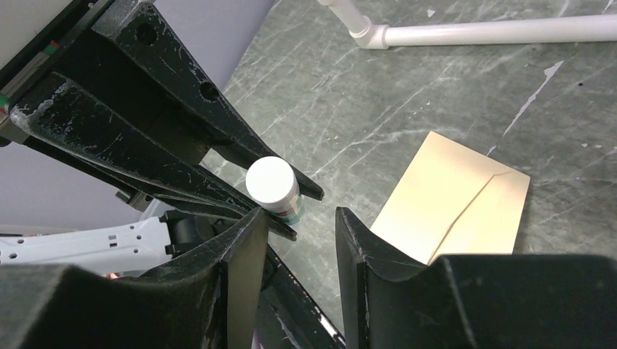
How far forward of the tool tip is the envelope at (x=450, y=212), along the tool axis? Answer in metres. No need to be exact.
Roughly 0.13 m ahead of the tips.
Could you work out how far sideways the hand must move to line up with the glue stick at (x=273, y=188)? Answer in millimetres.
Estimate: 10 mm to the left.
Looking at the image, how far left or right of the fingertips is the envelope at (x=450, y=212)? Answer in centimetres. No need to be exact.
Looks like 17 cm to the right.
